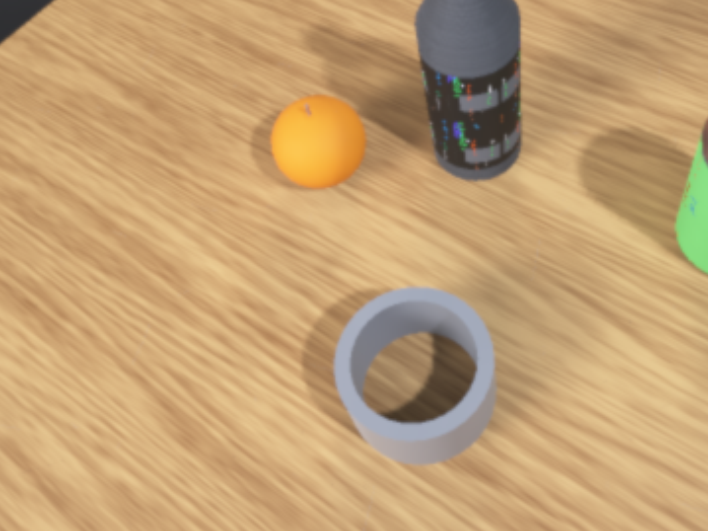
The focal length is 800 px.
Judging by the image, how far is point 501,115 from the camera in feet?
1.738

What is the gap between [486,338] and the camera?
47.9 cm

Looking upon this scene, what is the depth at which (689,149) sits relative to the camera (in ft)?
1.872

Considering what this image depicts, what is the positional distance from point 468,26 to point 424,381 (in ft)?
0.742

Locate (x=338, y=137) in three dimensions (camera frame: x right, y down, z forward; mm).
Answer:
(-11, -91, 562)

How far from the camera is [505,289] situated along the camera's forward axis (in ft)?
1.786

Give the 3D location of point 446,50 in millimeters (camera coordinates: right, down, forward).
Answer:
(57, -131, 475)

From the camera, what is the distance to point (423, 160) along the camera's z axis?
60.8cm

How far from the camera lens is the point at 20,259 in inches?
24.76

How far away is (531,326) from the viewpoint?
52.8cm

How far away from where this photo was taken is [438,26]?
0.471 m

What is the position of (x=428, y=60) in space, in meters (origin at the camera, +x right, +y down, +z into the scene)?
(0.048, -0.130, 0.495)

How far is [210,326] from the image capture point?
572mm
